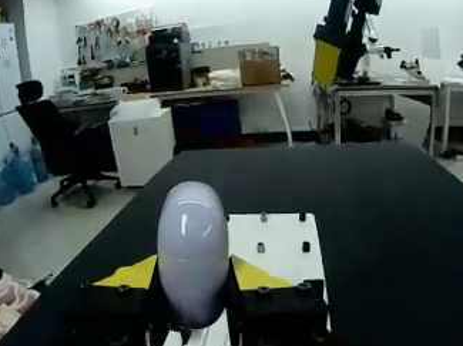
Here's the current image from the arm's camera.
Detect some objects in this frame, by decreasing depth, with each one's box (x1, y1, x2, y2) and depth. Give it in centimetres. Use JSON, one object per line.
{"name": "blue water bottle", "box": [30, 137, 48, 182], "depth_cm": 294.3}
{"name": "black coffee machine", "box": [145, 24, 192, 93], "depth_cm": 276.4}
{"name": "blue water bottle", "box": [6, 142, 36, 195], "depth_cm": 262.2}
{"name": "cardboard box", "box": [238, 46, 281, 87], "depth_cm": 248.3}
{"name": "white cabinet", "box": [108, 108, 175, 187], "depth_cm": 239.1}
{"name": "black office chair", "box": [17, 80, 121, 208], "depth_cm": 231.3}

